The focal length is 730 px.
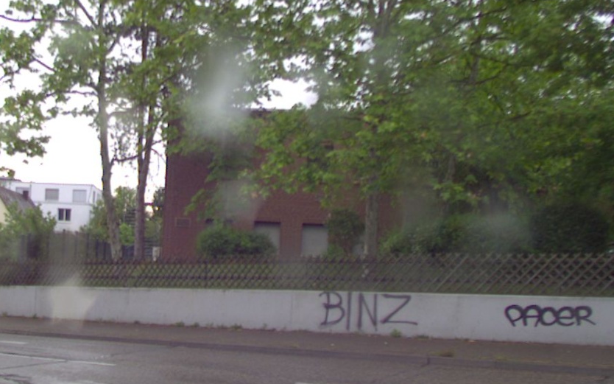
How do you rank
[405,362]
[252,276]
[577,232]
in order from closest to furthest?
1. [405,362]
2. [577,232]
3. [252,276]

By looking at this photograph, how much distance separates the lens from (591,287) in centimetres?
1413

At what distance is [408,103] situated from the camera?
47.9 feet

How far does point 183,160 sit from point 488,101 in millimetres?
17606

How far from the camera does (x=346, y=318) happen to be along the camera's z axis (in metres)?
15.6

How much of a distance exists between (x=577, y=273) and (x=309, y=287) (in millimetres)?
5221

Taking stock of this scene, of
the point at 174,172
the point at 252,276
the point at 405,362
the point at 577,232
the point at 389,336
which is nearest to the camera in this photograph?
the point at 405,362

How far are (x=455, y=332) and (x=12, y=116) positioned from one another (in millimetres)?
10139

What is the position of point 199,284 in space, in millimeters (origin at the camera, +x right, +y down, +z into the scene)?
(-2778, 2327, 18996)

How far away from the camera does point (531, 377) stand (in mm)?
10956

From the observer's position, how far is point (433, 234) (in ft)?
71.5

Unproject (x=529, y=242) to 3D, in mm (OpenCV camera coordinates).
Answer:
(4873, 1150, 18161)

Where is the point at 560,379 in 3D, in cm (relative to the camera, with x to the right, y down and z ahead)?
(330, 247, 1073)

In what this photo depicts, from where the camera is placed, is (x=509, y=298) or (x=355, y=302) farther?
(x=355, y=302)

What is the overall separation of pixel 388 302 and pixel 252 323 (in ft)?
10.2

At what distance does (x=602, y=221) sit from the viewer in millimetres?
16182

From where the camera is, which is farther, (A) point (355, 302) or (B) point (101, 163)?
(B) point (101, 163)

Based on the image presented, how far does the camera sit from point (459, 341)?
47.4 feet

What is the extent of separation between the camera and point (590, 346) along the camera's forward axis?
45.1 ft

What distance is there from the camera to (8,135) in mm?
15354

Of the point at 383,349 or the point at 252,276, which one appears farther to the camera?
the point at 252,276

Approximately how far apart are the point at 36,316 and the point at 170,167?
16.0m

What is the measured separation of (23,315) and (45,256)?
11.8 feet
